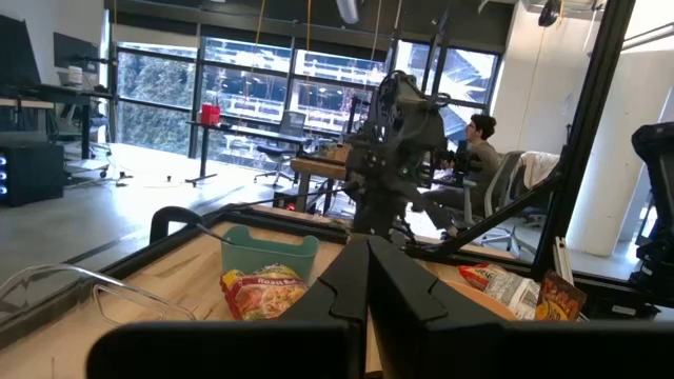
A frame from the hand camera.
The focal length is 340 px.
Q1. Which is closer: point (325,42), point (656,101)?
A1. Point (656,101).

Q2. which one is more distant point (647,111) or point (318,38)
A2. Point (318,38).

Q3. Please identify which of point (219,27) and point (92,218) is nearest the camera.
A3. Point (92,218).

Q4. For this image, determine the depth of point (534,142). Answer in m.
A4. 3.84 meters.

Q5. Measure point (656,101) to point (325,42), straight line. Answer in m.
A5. 3.47 meters.

